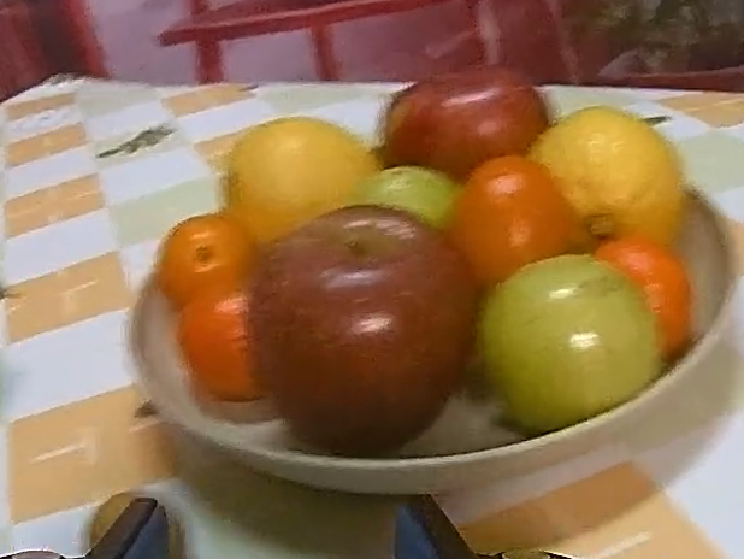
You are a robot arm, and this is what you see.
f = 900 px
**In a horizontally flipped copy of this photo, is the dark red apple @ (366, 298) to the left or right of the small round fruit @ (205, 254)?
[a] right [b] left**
b

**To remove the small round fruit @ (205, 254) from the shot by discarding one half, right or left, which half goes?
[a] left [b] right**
a

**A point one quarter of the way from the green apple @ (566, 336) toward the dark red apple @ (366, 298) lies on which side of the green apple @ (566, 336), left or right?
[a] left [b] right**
a

